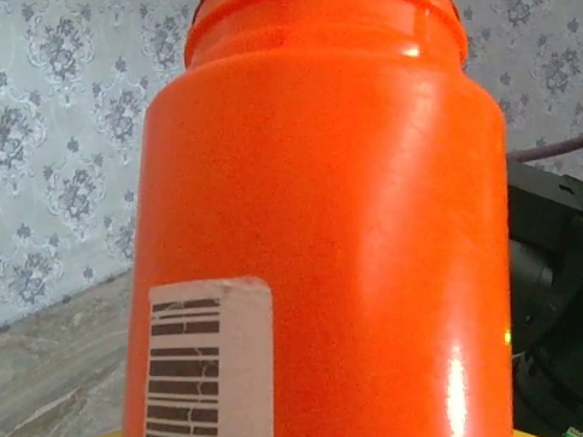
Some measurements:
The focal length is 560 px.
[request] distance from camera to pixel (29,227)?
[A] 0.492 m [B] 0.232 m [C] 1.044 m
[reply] A
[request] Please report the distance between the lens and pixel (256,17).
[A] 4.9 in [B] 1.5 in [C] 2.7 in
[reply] C
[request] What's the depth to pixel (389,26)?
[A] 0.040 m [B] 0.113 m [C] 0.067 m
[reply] C
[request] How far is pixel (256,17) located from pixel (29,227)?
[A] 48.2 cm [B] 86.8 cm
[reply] A
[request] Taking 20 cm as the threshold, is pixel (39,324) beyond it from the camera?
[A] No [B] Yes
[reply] B
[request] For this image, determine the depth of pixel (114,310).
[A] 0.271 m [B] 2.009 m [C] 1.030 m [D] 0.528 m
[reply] D
